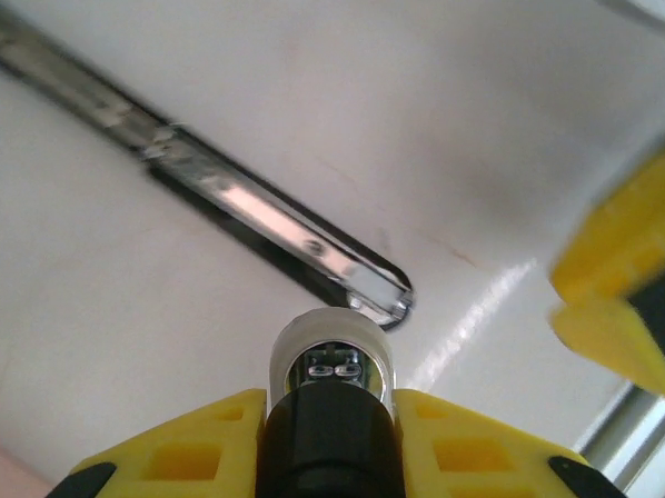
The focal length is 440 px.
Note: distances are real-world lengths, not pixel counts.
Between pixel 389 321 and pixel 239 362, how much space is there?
0.262ft

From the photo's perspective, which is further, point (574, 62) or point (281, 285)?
point (574, 62)

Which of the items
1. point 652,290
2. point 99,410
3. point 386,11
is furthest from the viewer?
point 386,11

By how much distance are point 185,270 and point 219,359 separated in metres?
0.049

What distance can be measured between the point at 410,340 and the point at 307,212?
0.088 meters

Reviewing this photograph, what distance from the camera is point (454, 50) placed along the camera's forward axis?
240 mm

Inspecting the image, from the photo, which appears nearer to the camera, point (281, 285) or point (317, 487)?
point (317, 487)

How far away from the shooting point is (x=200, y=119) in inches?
8.78

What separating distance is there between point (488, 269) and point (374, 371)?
0.154 m

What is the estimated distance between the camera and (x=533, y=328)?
0.243 metres

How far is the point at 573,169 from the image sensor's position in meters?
0.247

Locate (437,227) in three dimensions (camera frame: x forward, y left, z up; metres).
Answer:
(0.237, -0.057, 0.012)

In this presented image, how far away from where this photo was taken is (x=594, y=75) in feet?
0.817

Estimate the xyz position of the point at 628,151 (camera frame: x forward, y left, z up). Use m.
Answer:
(0.250, -0.169, 0.055)

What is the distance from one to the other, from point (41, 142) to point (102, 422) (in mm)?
144

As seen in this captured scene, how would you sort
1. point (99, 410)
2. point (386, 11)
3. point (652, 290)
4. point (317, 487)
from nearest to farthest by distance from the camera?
point (317, 487) → point (652, 290) → point (99, 410) → point (386, 11)

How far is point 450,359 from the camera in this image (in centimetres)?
23.7

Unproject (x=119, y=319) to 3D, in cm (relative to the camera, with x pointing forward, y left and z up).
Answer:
(21.7, 10.7, -3.6)

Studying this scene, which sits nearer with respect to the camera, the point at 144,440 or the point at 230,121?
the point at 144,440

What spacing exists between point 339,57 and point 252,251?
4.45 inches

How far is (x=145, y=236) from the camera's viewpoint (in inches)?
8.63

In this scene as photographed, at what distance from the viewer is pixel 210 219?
22.1 cm

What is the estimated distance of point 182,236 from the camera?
221 mm
